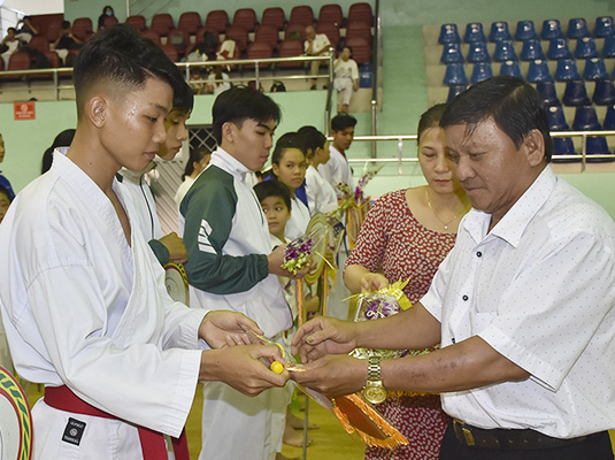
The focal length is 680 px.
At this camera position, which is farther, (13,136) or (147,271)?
(13,136)

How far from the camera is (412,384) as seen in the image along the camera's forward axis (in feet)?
5.50

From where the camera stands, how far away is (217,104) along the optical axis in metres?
3.03

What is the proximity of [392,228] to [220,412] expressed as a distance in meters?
1.04

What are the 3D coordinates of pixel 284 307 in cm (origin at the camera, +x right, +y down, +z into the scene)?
(-10, 34, 302)

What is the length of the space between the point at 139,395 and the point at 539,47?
39.7 feet

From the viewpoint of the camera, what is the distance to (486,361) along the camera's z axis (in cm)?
156

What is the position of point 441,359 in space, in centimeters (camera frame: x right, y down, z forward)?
(32, 31, 162)

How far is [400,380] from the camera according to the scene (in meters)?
1.69

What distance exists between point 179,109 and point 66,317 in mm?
1272

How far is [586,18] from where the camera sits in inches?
508

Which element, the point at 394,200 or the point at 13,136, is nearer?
the point at 394,200

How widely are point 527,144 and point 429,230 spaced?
3.04 ft

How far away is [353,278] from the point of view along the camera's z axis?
264 centimetres

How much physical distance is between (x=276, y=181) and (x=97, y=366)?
284 centimetres

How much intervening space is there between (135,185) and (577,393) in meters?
1.95

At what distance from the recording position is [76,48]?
41.2ft

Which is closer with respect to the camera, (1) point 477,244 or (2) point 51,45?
(1) point 477,244

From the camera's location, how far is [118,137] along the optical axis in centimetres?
160

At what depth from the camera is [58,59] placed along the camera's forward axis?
1280 centimetres

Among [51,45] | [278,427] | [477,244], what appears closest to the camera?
[477,244]

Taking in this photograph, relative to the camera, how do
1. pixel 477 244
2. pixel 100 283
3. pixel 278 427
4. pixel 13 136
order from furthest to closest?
pixel 13 136, pixel 278 427, pixel 477 244, pixel 100 283

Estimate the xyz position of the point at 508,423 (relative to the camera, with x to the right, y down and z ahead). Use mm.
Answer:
(472, 454, 1603)
